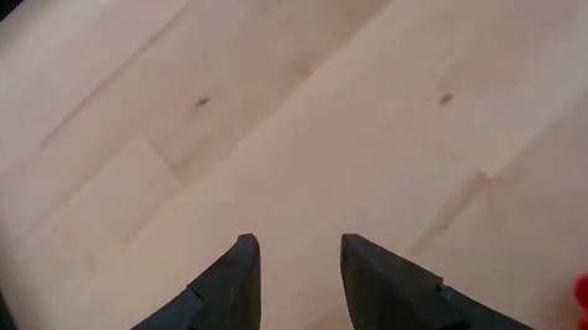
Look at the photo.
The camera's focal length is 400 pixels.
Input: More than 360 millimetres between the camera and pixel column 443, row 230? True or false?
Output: false
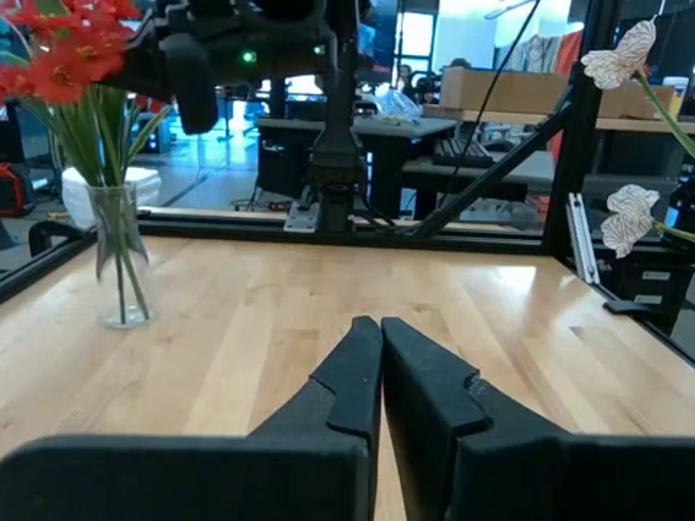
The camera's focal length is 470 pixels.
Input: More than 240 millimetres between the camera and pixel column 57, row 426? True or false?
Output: true
